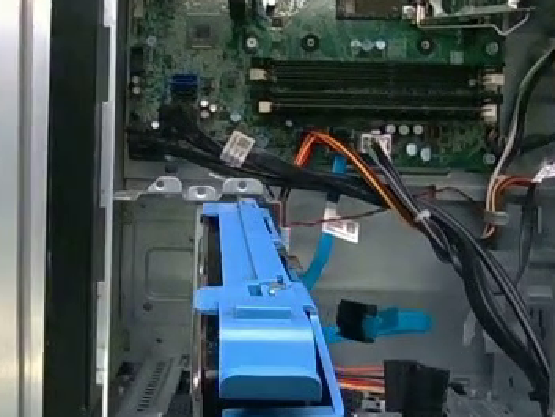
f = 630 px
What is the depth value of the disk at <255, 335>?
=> 0.111 m
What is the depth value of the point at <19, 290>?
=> 0.426 m
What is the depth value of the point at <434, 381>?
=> 0.258 m
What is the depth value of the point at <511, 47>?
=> 0.427 m
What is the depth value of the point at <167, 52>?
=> 0.403 m
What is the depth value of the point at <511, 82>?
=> 0.424 m
